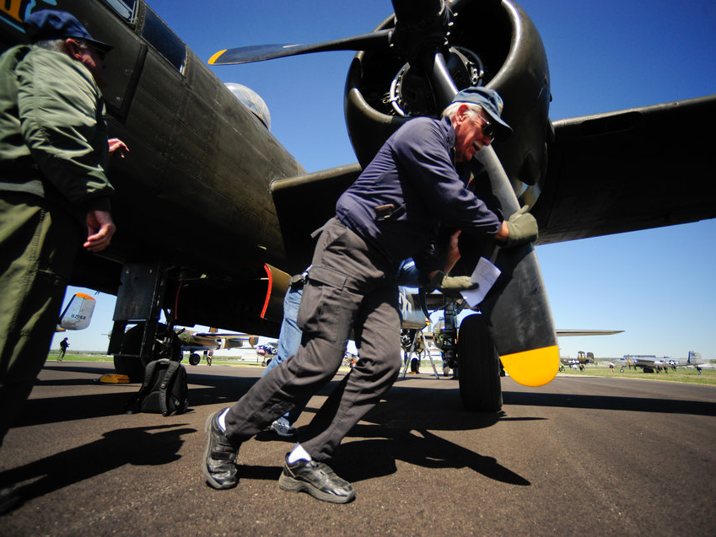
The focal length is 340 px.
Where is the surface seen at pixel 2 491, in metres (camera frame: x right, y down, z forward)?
(-1.18, 0.74, 1.17)

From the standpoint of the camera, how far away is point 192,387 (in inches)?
258

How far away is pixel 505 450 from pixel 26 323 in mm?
2536

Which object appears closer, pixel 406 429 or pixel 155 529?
pixel 155 529

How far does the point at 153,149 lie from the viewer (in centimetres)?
305

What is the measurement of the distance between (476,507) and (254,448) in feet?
4.62

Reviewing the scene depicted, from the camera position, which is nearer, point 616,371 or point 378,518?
point 378,518

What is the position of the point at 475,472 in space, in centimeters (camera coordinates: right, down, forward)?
(61, 105, 174)

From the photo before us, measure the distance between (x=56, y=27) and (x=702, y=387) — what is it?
18137 mm

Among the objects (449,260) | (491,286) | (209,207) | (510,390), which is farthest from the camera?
(510,390)

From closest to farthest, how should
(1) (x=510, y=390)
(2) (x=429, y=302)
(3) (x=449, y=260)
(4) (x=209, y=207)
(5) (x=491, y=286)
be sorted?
(5) (x=491, y=286)
(3) (x=449, y=260)
(4) (x=209, y=207)
(1) (x=510, y=390)
(2) (x=429, y=302)

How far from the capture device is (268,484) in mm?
1535

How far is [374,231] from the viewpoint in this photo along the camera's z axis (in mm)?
1578

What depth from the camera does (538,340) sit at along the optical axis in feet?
6.22

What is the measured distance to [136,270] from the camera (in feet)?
12.5

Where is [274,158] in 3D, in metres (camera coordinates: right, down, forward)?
(-1.13, -1.51, 4.71)

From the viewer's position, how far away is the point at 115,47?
107 inches

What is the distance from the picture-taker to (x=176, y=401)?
320cm

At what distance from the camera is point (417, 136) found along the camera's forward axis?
5.37ft

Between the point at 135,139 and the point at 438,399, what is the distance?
498 cm

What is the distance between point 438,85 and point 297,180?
2.26m

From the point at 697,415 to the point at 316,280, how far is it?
5157mm

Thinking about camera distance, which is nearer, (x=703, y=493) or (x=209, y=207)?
(x=703, y=493)
